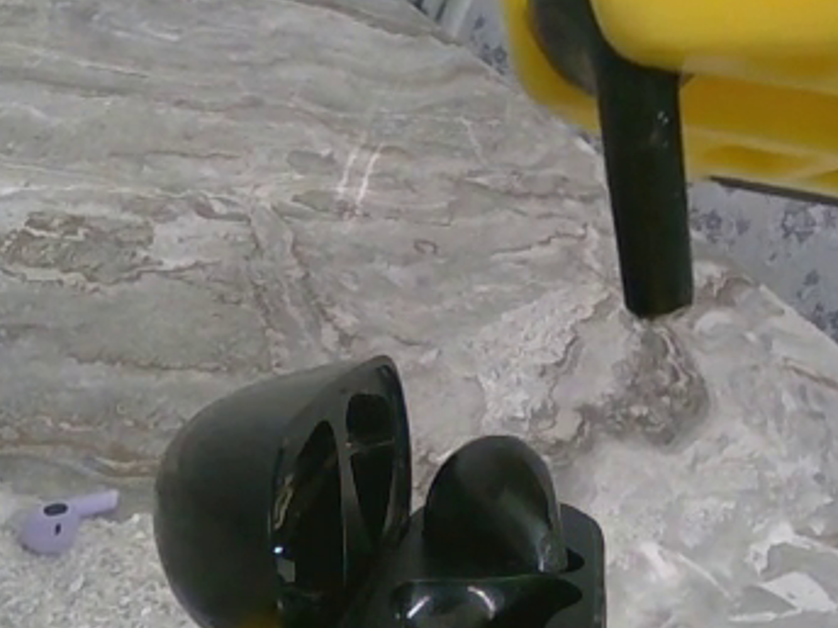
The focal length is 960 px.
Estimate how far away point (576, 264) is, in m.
0.532
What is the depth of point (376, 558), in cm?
7.7
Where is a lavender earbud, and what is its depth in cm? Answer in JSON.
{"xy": [49, 529], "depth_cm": 26.4}
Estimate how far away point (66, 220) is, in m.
0.385
